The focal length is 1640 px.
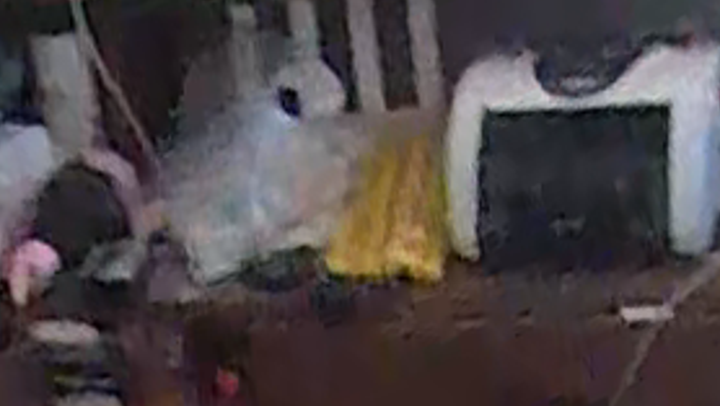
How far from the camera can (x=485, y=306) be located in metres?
1.632

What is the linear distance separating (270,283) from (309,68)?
1.177 feet

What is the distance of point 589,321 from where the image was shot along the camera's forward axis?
5.191 ft

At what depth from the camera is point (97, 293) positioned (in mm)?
1608

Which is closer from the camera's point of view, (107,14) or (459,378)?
(459,378)

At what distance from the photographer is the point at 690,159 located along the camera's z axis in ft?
5.245

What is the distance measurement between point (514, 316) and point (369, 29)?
464 millimetres

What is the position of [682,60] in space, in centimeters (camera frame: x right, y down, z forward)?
(32.9, -14.5, 165.1)

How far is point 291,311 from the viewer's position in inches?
65.36

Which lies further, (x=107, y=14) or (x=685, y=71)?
(x=107, y=14)

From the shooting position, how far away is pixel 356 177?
178.1 centimetres

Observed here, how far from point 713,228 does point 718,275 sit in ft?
0.553

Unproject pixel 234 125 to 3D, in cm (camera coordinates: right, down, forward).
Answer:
(-12.7, -7.9, 165.9)

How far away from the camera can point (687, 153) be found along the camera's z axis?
1.602 metres

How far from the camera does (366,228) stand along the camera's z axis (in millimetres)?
1812

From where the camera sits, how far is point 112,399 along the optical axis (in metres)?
1.674

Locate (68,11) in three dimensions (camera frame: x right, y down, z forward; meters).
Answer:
(-0.326, -0.215, 1.838)

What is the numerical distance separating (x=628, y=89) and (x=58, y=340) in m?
0.612

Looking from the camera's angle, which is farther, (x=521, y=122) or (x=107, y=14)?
(x=107, y=14)

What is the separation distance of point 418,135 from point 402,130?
4.1 cm

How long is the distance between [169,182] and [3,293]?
286mm
